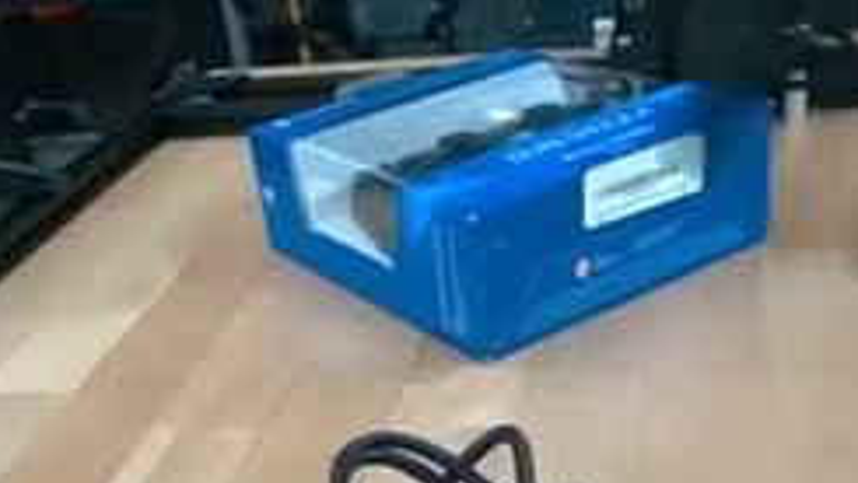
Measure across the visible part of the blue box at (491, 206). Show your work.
Real span ≈ 23.3 cm
Edge pixels: (288, 257), (767, 137)
Apparent span = √((767 − 288)² + (257 − 137)²) = 494 px
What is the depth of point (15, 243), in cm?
62.7
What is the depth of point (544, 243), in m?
0.460
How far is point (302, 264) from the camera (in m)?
0.575
